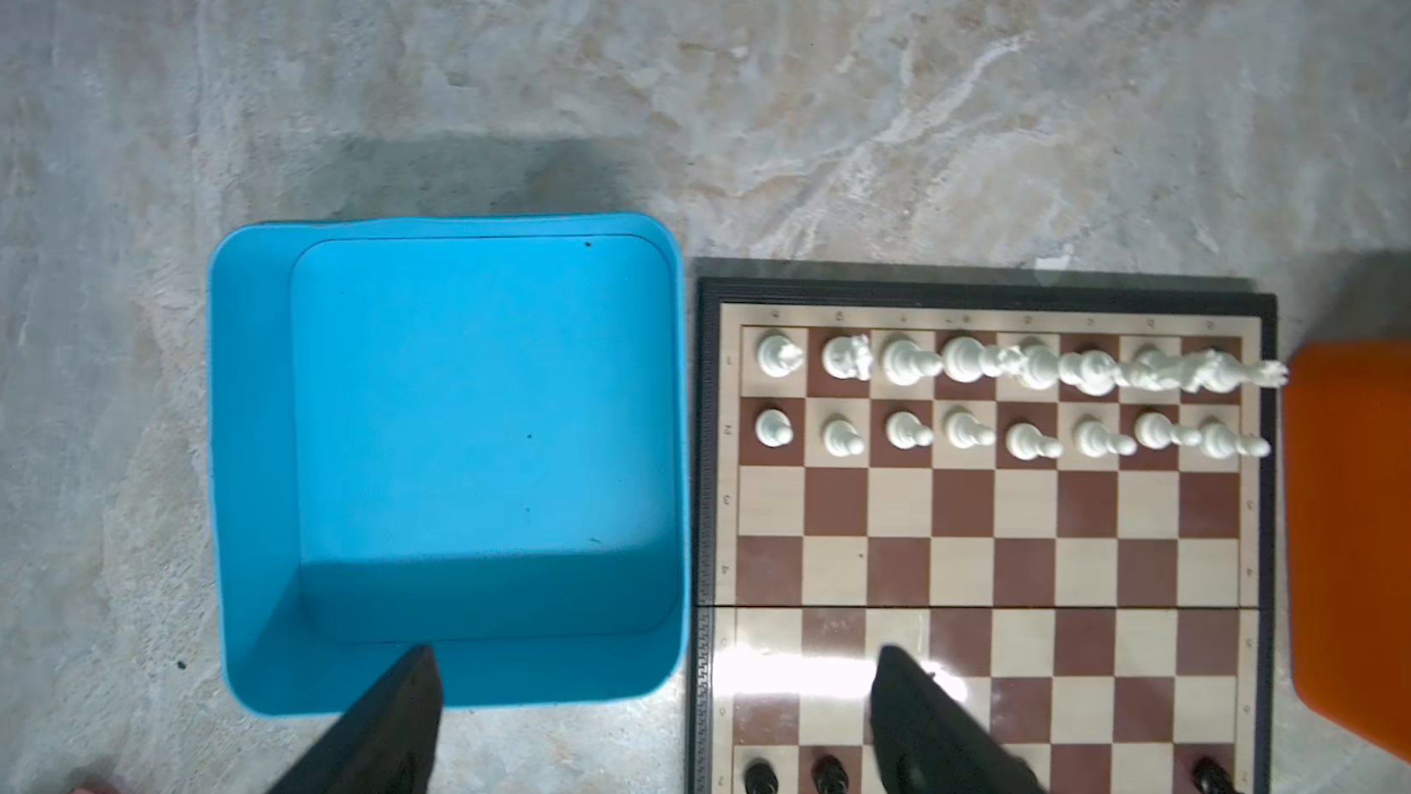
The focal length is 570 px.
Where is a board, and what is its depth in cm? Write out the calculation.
Pixel: (1074, 582)
Opposite edges: (695, 558), (1273, 572)
Span in pixels = √((1273 − 695)² + (572 − 558)²) = 578 px
Physical span ≈ 28.6 cm
Depth = focal length × physical span / span in pixels = 570 × 28.6 / 578 = 28.2 cm
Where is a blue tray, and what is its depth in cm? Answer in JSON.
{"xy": [448, 367], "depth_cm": 27.8}
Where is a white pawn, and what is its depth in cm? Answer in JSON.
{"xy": [905, 431], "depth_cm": 26.3}
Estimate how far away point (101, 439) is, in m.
0.275
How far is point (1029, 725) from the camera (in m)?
0.276
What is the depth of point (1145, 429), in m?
0.273
